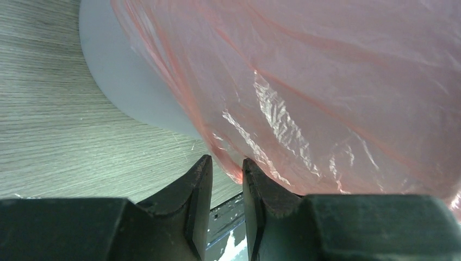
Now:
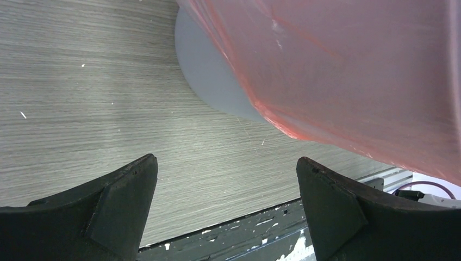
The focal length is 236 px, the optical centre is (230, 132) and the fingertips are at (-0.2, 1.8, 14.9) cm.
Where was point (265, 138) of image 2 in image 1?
[195, 142]
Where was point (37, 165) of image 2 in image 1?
out of view
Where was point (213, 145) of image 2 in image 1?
[137, 157]
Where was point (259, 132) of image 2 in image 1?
[188, 136]
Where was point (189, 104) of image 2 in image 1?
[105, 107]
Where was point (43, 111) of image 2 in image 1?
out of view
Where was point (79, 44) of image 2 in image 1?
out of view
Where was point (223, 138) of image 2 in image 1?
[148, 147]
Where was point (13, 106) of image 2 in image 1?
out of view
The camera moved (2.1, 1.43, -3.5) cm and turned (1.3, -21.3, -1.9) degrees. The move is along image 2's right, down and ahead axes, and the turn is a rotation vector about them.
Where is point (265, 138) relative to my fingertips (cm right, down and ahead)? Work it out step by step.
Match in image 1: (195, 142)
Lens distortion: small
With the camera's turn undone = (195, 142) rotated by (-1.3, 21.3, 1.9) degrees = (283, 148)
Parallax in x = 283 - 265 = 18 px
Pixels from centre = 283 - 230 = 53 px
Depth = (focal length * move right - pixels from centre * move ahead) / parallax = (236 * 2.1 - 53 * (-3.5)) / 18 = (495.6 - (-185.5)) / 18 = 681.1 / 18 = 37.8 cm
Right of the camera = (x - centre x) * depth / focal length = (265 - 230) * 37.8 / 236 = 5.6 cm
Down from the camera = (y - centre y) * depth / focal length = (138 - 132) * 37.8 / 236 = 1.0 cm
Offset = (right, down, depth) - fingertips = (5.6, 1.0, 37.8) - (-0.2, 1.8, 14.9) = (5.8, -0.8, 22.9) cm
Would the fingertips close on that exact spot? no
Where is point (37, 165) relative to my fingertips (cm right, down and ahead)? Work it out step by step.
Match in image 1: out of view, so can't triangulate
Estimated depth ≈ 22.5 cm
Right of the camera ≈ -18.7 cm
Down from the camera ≈ 3.2 cm
Offset = (right, down, depth) - fingertips = (-18.7, 3.2, 22.5) - (-0.2, 1.8, 14.9) = (-18.5, 1.4, 7.6) cm
Would the fingertips close on that exact spot? no
